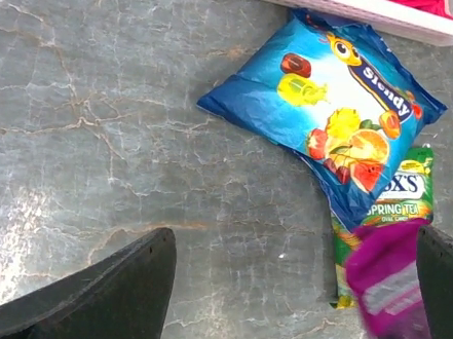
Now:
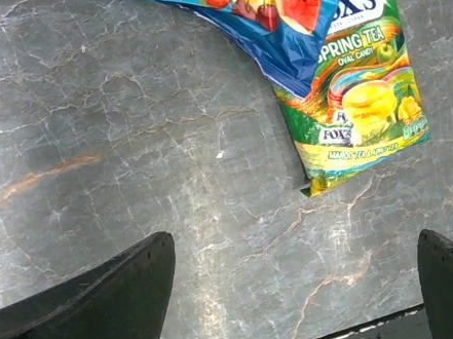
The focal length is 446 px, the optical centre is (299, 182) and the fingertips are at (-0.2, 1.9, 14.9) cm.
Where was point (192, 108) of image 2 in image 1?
[275, 217]
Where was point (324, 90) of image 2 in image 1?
[366, 235]
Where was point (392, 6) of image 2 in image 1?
[429, 195]
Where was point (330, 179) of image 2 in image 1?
[354, 299]
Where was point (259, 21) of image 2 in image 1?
[337, 175]
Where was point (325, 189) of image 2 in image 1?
[348, 307]
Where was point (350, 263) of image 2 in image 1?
out of view
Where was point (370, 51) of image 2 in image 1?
[406, 219]
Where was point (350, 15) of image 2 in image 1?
[398, 191]
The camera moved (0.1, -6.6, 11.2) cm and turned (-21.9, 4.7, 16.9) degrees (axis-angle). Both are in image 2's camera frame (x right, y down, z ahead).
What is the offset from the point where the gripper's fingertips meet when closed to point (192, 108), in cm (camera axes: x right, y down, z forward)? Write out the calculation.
In image 1: (275, 217)
Lens distortion: small
Without the rotation = (275, 217) rotated by (21.9, -4.7, -16.9) degrees = (222, 56)
Shift in y = 56 - 108 = -52 px
Pixels from centre = 56 - 182 = -126 px
Depth = (focal length × move down - pixels from centre × move ahead) / shift = (446 × (-6.6) - (-126) × 11.2) / (-52) = (-2943.6 - (-1411.2)) / (-52) = -1532.4 / (-52) = 29.5 cm
Right of the camera = (x - centre x) × depth / focal length = (192 - 299) × 29.5 / 446 = -7.1 cm
Down from the camera = (y - centre y) × depth / focal length = (108 - 182) × 29.5 / 446 = -4.9 cm
From the fingertips = (right, down, depth) - fingertips = (-7.1, -4.9, 29.5) - (-0.2, 1.9, 14.9) = (-6.9, -6.8, 14.6) cm
If I closed now, would that point be between the fingertips? no
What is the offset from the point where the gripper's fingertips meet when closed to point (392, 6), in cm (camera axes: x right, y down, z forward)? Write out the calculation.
In image 1: (429, 195)
Lens distortion: small
Without the rotation = (429, 195) rotated by (21.9, -4.7, -16.9) degrees = (371, -15)
Shift in x = 371 - 392 = -21 px
Pixels from centre = 371 - 299 = 72 px
Depth = (focal length × move right - pixels from centre × move ahead) / shift = (446 × 0.1 - 72 × 11.2) / (-21) = (44.6 - 806.4) / (-21) = -761.8 / (-21) = 36.3 cm
Right of the camera = (x - centre x) × depth / focal length = (392 - 299) × 36.3 / 446 = 7.6 cm
Down from the camera = (y - centre y) × depth / focal length = (6 - 182) × 36.3 / 446 = -14.3 cm
From the fingertips = (right, down, depth) - fingertips = (7.6, -14.3, 36.3) - (-0.2, 1.9, 14.9) = (7.8, -16.2, 21.4) cm
If I closed now, would that point be between the fingertips? no
